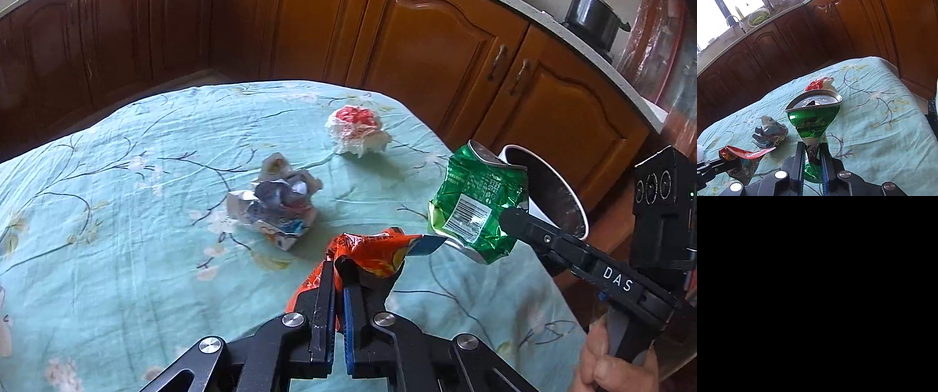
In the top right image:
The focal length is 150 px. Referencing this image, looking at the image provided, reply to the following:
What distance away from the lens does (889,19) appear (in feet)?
1.929

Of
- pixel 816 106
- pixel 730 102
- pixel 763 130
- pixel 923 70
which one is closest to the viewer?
pixel 816 106

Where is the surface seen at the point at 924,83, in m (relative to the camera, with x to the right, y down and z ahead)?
(0.552, -0.085, 0.614)

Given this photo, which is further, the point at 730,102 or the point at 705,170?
the point at 730,102

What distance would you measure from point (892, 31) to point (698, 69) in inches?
86.93

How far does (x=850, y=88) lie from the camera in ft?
0.981

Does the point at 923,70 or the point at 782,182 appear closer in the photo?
the point at 782,182

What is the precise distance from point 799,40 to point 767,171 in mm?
1409

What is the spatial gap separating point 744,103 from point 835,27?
1.187 m

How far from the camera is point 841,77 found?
1.156ft

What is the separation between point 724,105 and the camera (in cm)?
138.4

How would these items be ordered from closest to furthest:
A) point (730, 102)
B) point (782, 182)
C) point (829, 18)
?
1. point (782, 182)
2. point (829, 18)
3. point (730, 102)

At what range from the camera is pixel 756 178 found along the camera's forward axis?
21.2cm

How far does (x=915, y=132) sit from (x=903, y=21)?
589mm

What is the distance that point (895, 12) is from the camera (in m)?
0.521

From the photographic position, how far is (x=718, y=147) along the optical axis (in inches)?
14.04

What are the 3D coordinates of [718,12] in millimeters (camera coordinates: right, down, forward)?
(-1375, -1255, 1490)

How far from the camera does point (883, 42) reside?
29.04 inches

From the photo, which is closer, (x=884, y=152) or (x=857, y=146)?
(x=884, y=152)

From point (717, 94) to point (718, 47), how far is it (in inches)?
28.66

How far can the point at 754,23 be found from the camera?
1.522m

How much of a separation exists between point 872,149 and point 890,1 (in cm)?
65.4

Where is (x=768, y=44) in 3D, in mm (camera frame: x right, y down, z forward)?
(-481, -540, 1335)
